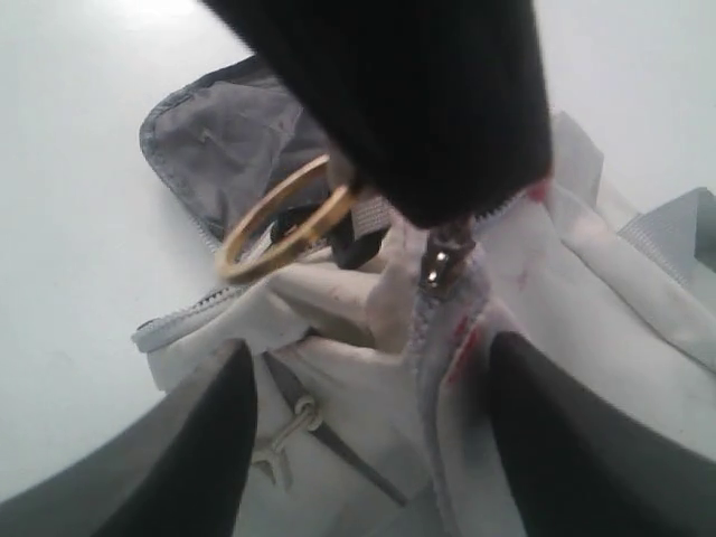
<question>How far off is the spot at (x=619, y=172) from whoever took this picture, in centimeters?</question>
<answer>41.9 centimeters.</answer>
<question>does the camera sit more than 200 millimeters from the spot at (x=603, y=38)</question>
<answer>Yep.</answer>
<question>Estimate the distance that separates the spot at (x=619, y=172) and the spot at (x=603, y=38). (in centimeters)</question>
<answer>14.2 centimeters.</answer>
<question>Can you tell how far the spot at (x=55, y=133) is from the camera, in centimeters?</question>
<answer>40.2 centimeters.</answer>
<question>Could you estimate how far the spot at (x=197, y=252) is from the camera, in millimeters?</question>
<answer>367 millimeters.</answer>
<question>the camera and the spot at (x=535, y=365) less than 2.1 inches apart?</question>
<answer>Nope.</answer>
